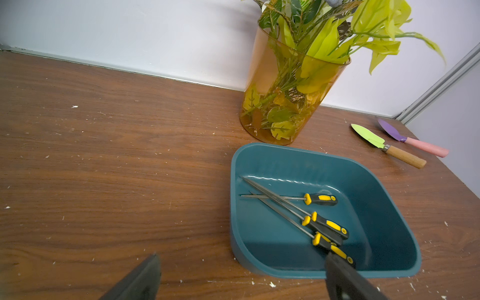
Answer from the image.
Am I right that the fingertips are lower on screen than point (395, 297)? no
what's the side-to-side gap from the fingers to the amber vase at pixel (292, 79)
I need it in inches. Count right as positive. +3.4
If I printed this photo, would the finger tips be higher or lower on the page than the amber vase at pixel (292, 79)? lower
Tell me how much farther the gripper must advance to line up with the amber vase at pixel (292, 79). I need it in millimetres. 243
